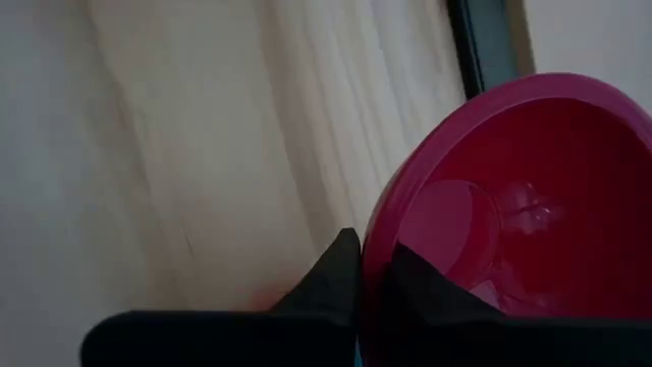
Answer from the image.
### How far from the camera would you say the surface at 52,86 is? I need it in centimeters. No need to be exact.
20

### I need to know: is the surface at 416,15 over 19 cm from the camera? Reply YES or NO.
YES

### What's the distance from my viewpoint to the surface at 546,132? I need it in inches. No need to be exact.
5

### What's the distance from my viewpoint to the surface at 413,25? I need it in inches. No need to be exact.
15

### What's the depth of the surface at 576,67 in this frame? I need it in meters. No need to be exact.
0.55

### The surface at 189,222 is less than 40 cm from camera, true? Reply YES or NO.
YES

